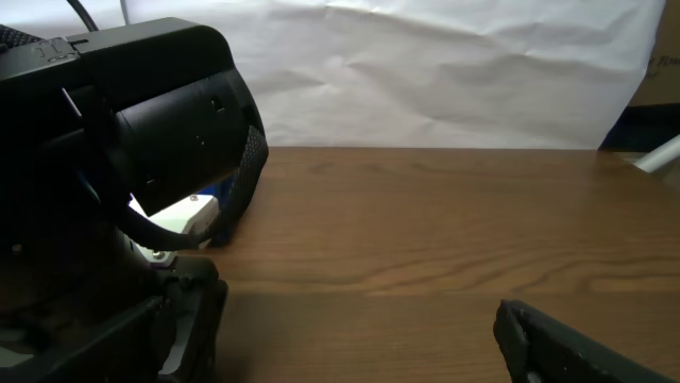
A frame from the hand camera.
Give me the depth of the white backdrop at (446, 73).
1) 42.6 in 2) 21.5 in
2) 21.5 in
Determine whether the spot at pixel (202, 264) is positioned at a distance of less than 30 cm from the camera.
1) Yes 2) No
1) Yes
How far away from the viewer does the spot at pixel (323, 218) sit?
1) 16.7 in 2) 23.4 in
1) 16.7 in
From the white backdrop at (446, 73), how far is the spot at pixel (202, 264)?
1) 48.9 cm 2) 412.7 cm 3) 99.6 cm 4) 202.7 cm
1) 48.9 cm
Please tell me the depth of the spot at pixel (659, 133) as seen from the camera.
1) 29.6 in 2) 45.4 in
1) 29.6 in
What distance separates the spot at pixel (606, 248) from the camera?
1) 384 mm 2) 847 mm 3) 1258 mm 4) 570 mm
1) 384 mm
